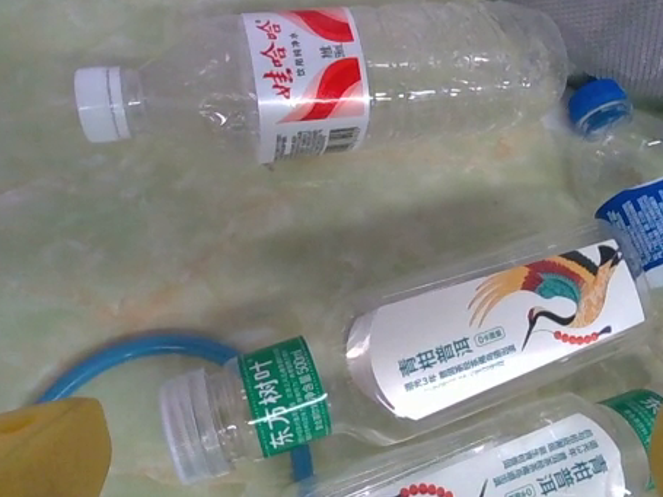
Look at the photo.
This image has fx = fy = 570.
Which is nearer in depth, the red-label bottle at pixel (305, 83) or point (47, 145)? The red-label bottle at pixel (305, 83).
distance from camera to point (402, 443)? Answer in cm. About 23 cm.
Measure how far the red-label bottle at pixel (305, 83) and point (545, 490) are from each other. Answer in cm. About 19 cm.
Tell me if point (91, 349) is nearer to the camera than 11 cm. No.
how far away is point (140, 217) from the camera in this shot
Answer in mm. About 274 mm.
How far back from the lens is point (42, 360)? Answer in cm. About 25 cm.
